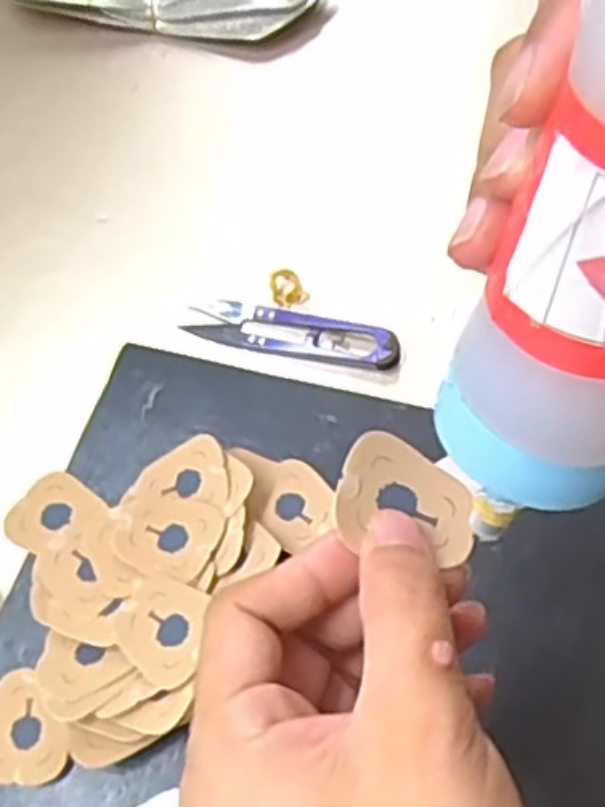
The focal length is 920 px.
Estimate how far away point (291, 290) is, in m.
0.429
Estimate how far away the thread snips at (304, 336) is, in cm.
42.2
